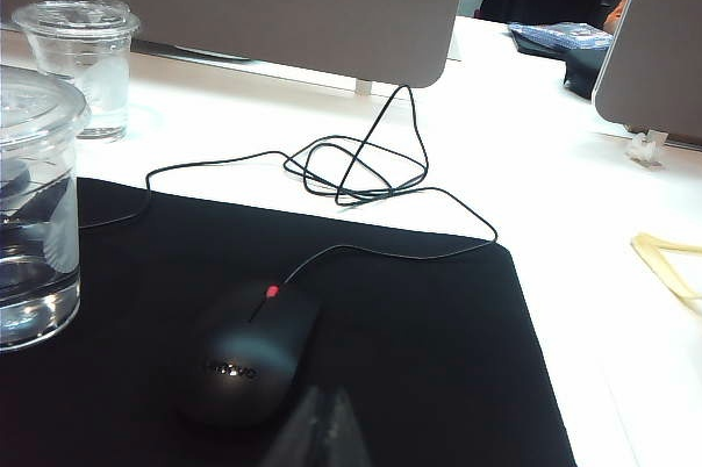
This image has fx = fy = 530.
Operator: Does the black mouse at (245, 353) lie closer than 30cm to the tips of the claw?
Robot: Yep
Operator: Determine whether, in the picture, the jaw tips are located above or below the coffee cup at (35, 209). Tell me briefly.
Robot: In the picture, the jaw tips are below the coffee cup at (35, 209).
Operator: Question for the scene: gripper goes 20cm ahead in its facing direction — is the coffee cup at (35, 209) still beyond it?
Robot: Nope
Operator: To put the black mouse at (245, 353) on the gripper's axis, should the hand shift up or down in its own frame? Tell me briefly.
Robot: It's down.
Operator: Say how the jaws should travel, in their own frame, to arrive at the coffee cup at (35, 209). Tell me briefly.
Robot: You'd move 15.0cm to the left, 4.6cm down and 13.9cm forward.
